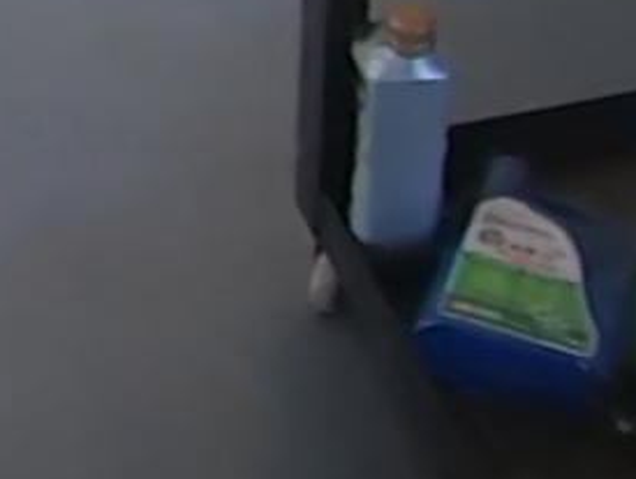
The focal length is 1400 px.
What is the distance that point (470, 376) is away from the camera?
3.097 feet

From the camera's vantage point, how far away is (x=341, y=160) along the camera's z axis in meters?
1.016

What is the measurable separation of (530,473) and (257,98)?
3.599ft

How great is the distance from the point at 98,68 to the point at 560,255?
1.250 m

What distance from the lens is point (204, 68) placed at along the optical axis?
6.603 feet

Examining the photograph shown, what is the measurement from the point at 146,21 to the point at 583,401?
129.3cm

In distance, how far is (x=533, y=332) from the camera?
0.949 m

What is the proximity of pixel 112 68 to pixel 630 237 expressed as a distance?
121.2cm

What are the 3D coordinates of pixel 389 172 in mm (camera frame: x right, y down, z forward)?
(51, -48, 1010)

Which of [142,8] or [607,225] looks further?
[142,8]

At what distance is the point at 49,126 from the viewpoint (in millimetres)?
2151

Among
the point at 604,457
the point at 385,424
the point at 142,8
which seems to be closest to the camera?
the point at 604,457

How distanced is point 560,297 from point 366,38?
221 millimetres

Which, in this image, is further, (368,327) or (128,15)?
(128,15)

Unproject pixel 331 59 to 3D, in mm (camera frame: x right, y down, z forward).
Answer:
(10, -125, 969)

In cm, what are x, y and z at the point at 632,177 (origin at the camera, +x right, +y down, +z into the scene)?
(24.0, -4.8, 108.1)

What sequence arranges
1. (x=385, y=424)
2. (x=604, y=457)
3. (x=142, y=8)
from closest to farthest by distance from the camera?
(x=604, y=457) → (x=385, y=424) → (x=142, y=8)

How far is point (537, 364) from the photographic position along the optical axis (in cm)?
95.0

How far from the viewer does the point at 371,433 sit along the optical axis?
1.055m

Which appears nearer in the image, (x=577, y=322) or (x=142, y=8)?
(x=577, y=322)

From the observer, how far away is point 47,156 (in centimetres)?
215.7

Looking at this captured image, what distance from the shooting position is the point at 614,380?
952 millimetres

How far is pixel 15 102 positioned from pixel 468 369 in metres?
1.413
